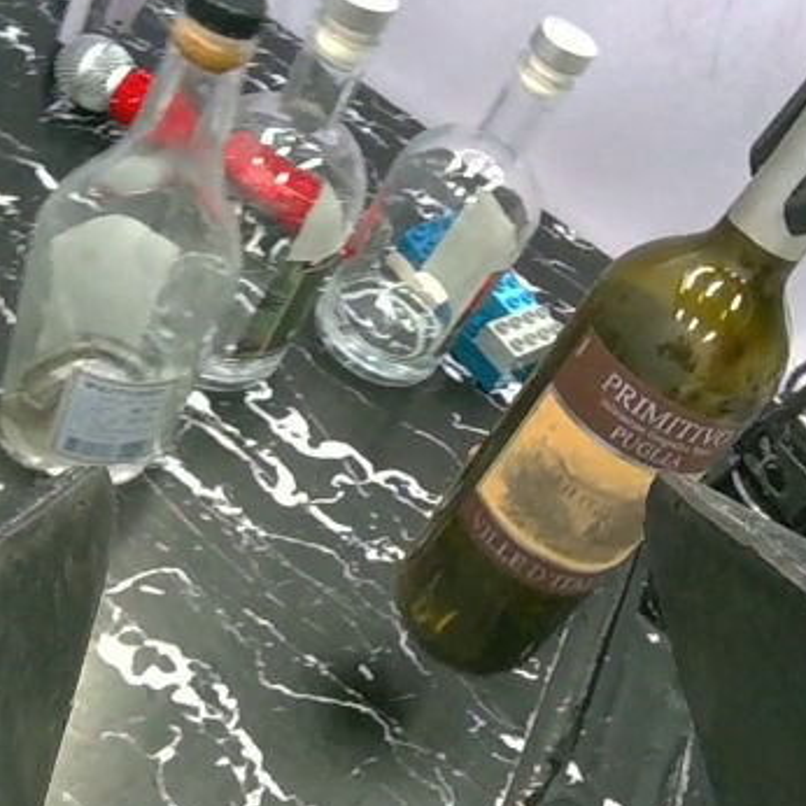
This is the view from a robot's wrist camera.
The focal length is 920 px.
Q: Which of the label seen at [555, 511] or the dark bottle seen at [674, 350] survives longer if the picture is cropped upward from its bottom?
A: the dark bottle
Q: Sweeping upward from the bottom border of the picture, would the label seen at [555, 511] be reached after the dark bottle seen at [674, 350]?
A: no
